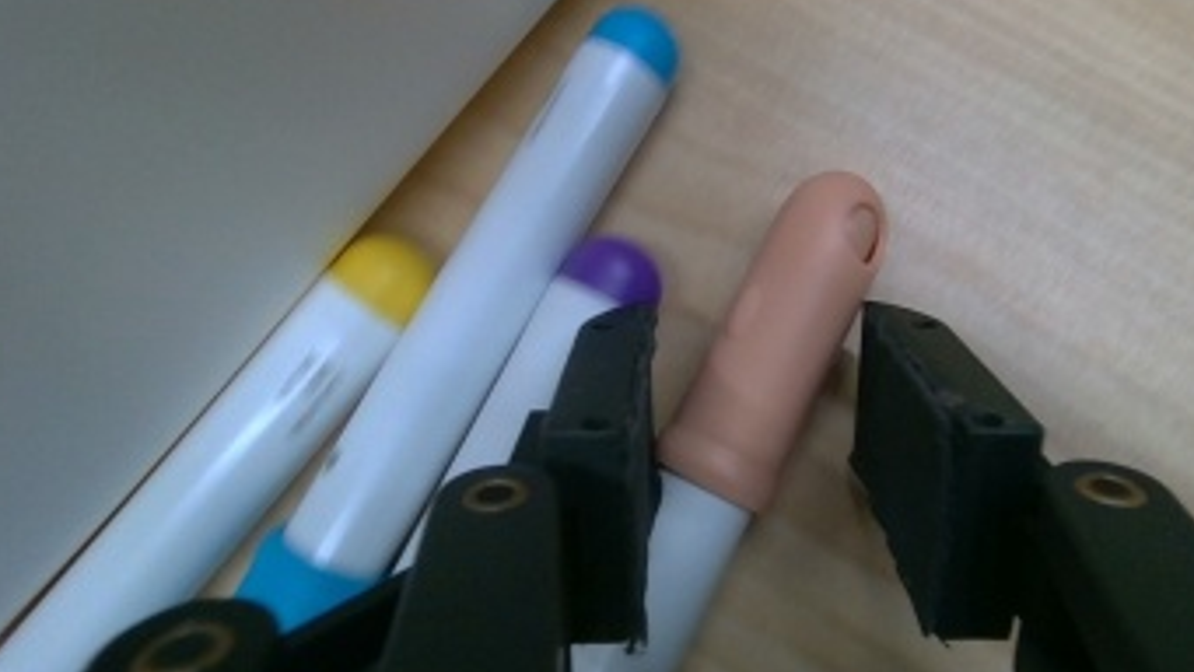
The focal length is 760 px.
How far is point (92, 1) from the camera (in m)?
0.062
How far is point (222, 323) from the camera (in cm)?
9.8
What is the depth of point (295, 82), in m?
0.083
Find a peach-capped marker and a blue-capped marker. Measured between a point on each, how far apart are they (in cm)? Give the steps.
Peach-capped marker: pixel (730, 435), depth ≈ 10.1 cm
Blue-capped marker: pixel (327, 558), depth ≈ 9.8 cm
Offset across the image ≈ 5.4 cm
Depth offset = 10.1 - 9.8 = 0.3 cm
Straight-line distance = √(offset across the image² + depth offset²) = √(5.4² + 0.3²) = 5.4 cm
